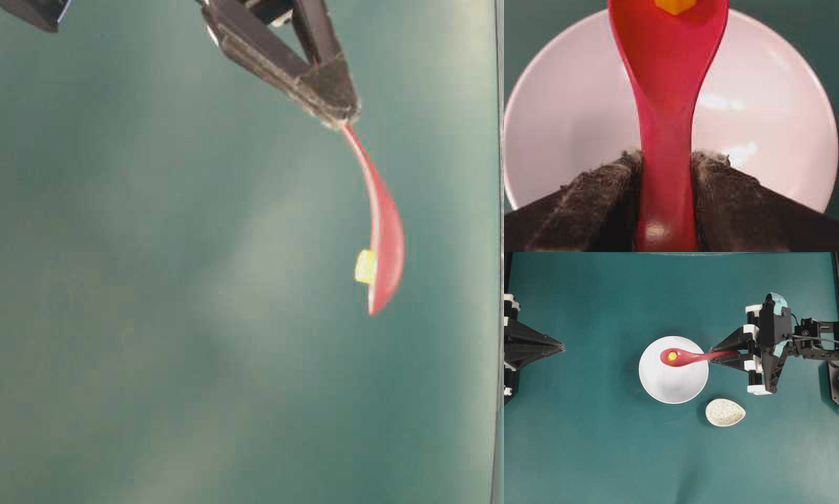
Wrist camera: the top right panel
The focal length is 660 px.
Query: Tell me how far into the scene pixel <792, 121> sits, measured from the camera. (in inches)
Result: 13.2
Query: Tell me how far into the scene pixel <594, 106> sits, measured from the camera. (in inches)
Result: 14.1
Query: Tell me how far into the scene pixel <547, 41> sits, measured from the camera. (in inches)
Result: 16.4
Query: Tell me how far into the scene pixel <823, 127> sits, measured from the camera. (in inches)
Result: 12.3
Query: Tell me how far into the scene pixel <564, 138> sits, measured from the camera. (in inches)
Result: 13.5
Query: Tell me how far into the scene pixel <570, 12> sits, measured from the camera. (in inches)
Result: 16.8
